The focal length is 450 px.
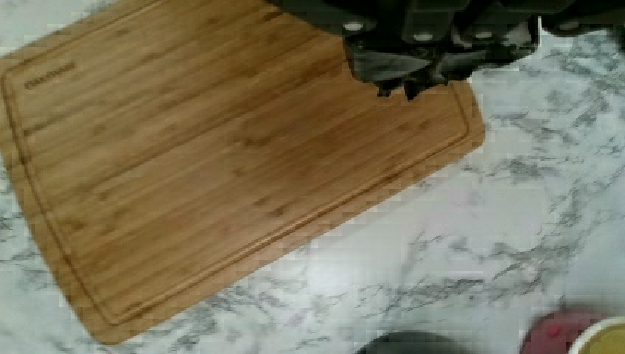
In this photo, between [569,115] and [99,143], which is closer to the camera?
[99,143]

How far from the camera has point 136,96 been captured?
0.430 metres

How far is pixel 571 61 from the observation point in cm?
47.2

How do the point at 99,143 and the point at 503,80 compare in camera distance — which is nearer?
the point at 99,143

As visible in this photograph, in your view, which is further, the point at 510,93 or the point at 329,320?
the point at 510,93

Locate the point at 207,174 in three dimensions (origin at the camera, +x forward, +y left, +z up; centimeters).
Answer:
(42.0, 10.4, -0.2)

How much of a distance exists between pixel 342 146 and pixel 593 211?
0.839 ft

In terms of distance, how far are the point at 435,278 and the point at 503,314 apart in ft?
0.242

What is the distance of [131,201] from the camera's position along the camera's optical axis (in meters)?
0.414

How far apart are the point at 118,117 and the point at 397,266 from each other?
11.67 inches

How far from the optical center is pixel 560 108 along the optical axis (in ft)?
1.517

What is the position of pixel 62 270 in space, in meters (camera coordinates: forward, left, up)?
(0.402, 0.226, -0.087)

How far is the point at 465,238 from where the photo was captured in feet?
1.436

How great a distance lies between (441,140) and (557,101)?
13.6cm

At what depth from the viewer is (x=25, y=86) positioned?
0.430 m

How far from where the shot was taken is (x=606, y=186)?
45.2 cm

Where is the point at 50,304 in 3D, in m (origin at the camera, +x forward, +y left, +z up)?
(0.404, 0.238, -0.117)

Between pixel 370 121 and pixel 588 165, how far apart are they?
22.4 cm

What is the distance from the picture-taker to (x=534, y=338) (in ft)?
1.405

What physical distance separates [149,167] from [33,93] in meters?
0.133

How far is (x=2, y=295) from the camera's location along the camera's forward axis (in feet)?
1.320
